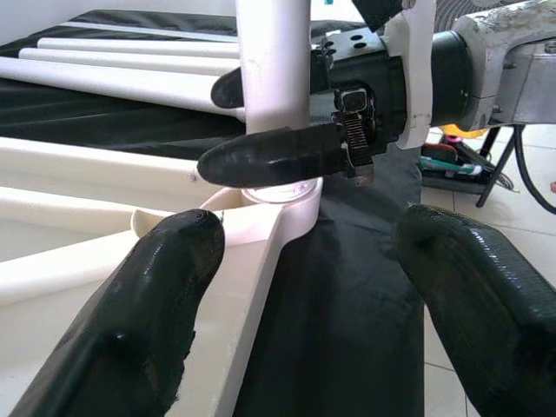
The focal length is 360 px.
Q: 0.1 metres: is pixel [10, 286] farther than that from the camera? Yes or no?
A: yes
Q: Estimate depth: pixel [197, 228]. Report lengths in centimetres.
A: 8.6
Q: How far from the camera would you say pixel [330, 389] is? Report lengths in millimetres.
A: 201
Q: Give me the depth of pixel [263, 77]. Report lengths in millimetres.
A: 176
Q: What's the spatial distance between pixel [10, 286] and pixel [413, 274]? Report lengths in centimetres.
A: 23.1
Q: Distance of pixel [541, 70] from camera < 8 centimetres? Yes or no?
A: no
